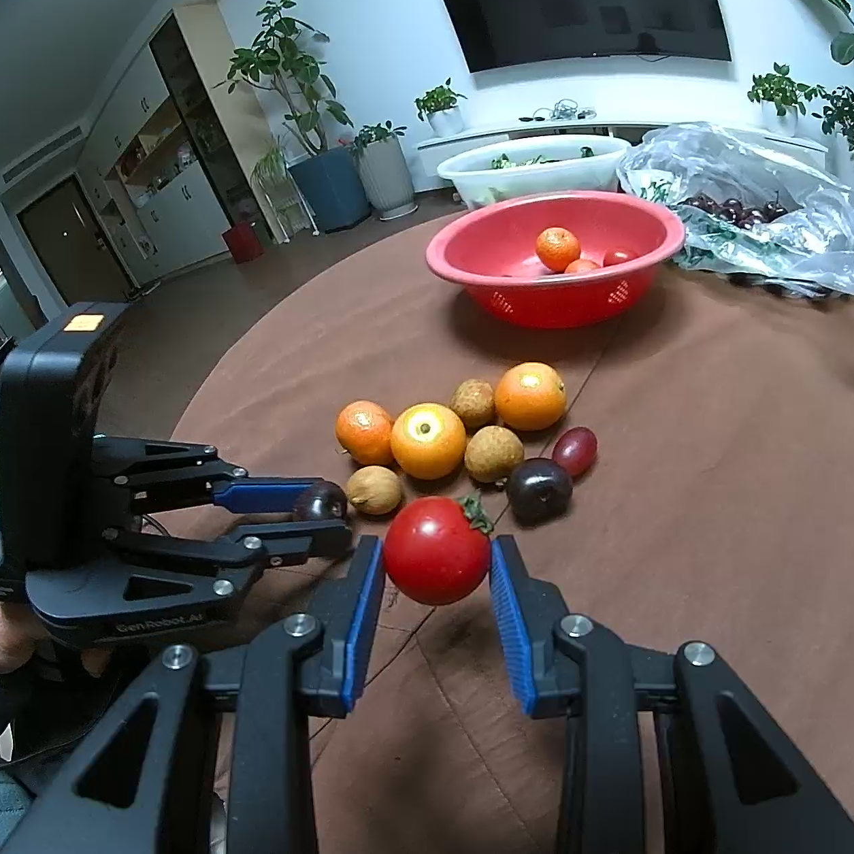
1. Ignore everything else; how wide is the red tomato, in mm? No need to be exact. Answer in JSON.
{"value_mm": 30}
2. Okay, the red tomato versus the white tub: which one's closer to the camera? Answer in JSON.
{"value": "red tomato"}
